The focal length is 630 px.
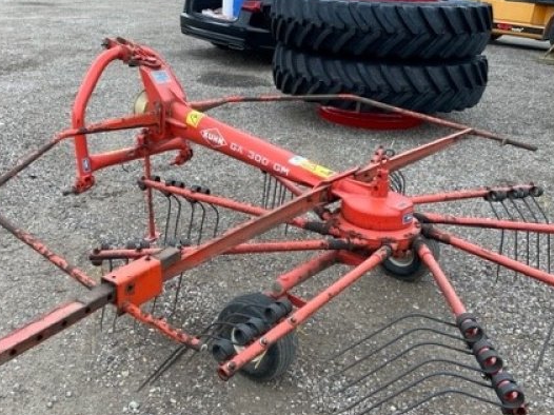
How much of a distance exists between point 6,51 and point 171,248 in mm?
7519

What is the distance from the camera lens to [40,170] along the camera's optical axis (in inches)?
181

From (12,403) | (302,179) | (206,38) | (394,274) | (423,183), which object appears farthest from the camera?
(206,38)

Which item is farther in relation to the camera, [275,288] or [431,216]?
[431,216]

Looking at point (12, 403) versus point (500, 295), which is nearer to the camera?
point (12, 403)

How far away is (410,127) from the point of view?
5952 mm

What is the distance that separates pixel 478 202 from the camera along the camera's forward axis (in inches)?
176

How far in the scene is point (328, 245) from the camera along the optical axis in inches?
103

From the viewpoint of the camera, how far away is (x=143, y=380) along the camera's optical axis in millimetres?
2572

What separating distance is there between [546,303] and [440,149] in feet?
3.25

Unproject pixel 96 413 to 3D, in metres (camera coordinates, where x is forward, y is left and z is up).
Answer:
(2.38, 0.70, -0.80)

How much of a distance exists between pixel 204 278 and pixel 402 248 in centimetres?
117

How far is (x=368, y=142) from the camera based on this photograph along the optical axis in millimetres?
5544

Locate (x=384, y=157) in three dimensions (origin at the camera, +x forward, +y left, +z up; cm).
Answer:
(288, -49, 23)

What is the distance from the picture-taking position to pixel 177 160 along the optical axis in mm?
3874

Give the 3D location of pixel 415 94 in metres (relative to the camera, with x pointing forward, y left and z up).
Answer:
(5.35, -1.17, 0.96)

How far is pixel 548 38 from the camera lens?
10177mm

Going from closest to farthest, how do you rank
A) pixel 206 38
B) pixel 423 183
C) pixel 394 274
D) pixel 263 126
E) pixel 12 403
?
pixel 12 403
pixel 394 274
pixel 423 183
pixel 263 126
pixel 206 38

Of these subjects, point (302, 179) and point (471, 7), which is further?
point (471, 7)

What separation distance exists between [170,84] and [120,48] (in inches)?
12.9

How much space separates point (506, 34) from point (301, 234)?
8.35 meters

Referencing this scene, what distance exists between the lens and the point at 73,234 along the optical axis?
372cm

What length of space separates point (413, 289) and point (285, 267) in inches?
27.8
